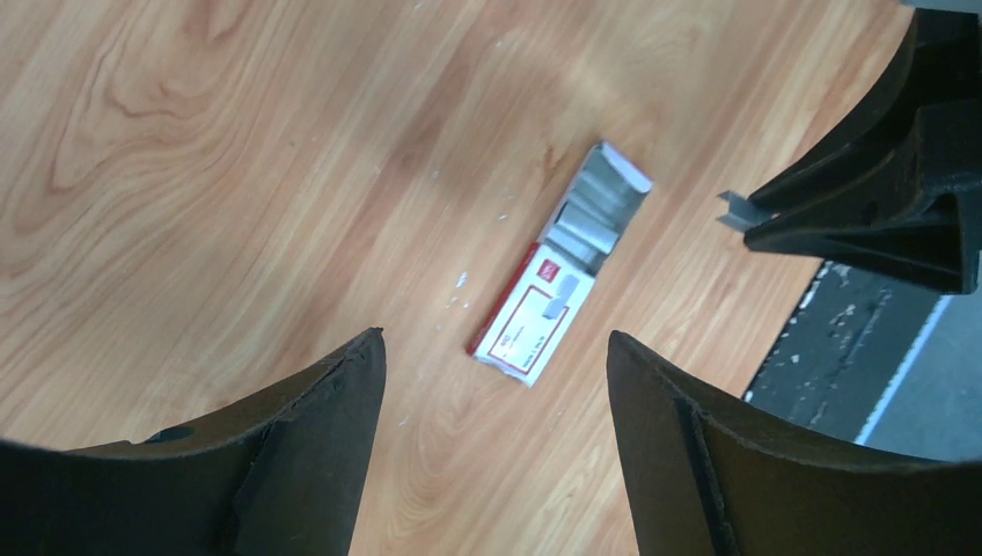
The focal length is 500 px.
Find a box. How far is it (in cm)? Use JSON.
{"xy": [527, 319], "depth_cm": 25.9}
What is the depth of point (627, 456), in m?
0.125
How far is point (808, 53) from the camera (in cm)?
29.9
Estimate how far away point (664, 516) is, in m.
0.098
